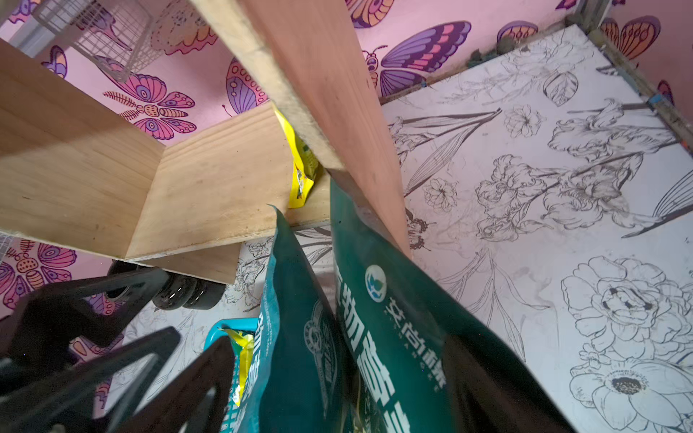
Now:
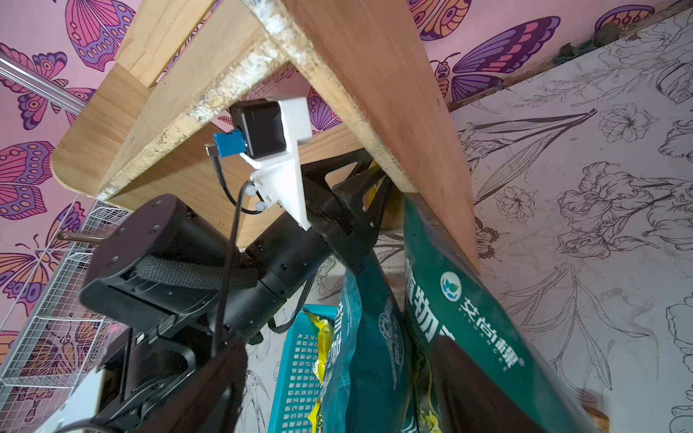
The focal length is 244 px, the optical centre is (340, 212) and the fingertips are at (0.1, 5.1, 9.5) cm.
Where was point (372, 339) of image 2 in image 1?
[292, 359]
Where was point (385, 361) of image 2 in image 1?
[312, 383]
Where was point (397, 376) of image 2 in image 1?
[329, 398]
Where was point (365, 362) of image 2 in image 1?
[284, 392]
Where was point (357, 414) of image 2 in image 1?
out of view
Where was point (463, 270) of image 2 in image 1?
[391, 261]
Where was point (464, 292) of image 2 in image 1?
[389, 289]
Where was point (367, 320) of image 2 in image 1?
[286, 335]
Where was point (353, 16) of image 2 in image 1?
out of view
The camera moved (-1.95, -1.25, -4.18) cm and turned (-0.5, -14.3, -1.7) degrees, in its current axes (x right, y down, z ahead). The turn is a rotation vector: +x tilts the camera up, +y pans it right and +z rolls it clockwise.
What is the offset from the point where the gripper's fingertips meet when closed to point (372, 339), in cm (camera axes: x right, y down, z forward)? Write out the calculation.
Same point in image 1: (292, 359)
Lens distortion: small
Without the rotation = (292, 359) rotated by (0.5, 14.3, 1.7) degrees = (349, 353)
Parallax in x = 349 − 372 = -23 px
Pixels from centre = 349 − 340 = 9 px
Depth = (focal length × move right − pixels from centre × move ahead) ÷ parallax = (244 × (-1.95) − 9 × (-4.18)) ÷ (-23) = (-475.8 − (-37.62)) ÷ (-23) = -438.18 ÷ (-23) = 19.1 cm
Right of the camera ≈ 2.5 cm
Down from the camera ≈ 9.3 cm
From the fingertips = (right, down, depth) − fingertips = (2.5, 9.3, 19.1) − (0.1, 5.1, 9.5) = (2.4, 4.2, 9.6) cm
Between the fingers? no
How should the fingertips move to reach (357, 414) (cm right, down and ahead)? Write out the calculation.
Same point in image 1: out of view, so can't triangulate
Estimated depth ≈ 15.9 cm
Right of the camera ≈ 1.1 cm
Down from the camera ≈ 12.3 cm
From the fingertips = (right, down, depth) − fingertips = (1.1, 12.3, 15.9) − (0.1, 5.1, 9.5) = (1.0, 7.2, 6.4) cm
Between the fingers? no
